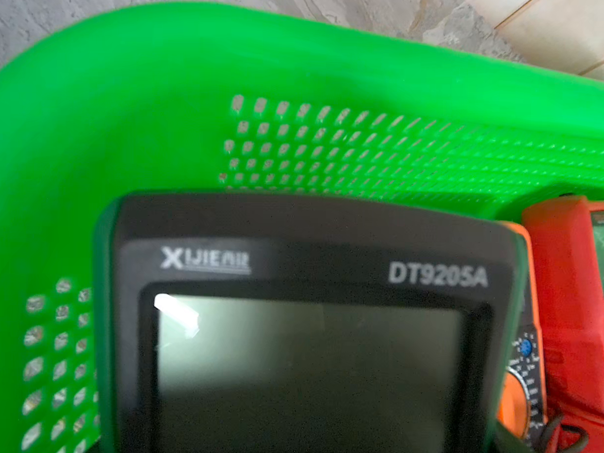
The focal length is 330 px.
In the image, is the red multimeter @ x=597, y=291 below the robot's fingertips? No.
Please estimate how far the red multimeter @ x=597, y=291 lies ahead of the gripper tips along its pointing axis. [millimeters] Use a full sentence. In the gripper's forward direction, the gap from the tips to the red multimeter @ x=597, y=291 measures 79 millimeters.
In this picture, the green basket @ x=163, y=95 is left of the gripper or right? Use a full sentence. With the gripper as reference, the green basket @ x=163, y=95 sits to the left.
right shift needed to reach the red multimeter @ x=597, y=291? yes
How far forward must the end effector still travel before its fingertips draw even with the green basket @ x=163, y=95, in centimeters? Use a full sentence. Measured along the approach axis, the fingertips are short of the green basket @ x=163, y=95 by 3 centimeters.
